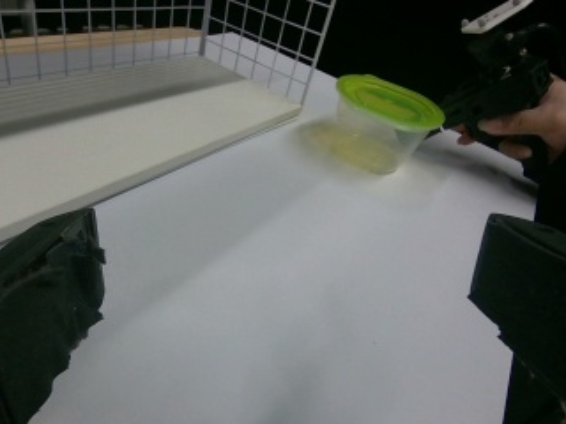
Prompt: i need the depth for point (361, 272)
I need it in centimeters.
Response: Along the camera's viewing axis, point (361, 272) is 26 cm out.

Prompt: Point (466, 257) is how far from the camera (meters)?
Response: Relative to the camera, point (466, 257) sits at a depth of 0.31 m.

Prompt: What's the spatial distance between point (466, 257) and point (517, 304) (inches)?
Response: Between point (466, 257) and point (517, 304), the distance is 10 in.

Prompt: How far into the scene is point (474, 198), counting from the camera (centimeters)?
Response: In camera coordinates, point (474, 198) has a depth of 39 cm.

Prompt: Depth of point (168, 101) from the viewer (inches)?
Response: Along the camera's viewing axis, point (168, 101) is 14 in out.

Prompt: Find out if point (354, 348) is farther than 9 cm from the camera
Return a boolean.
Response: True

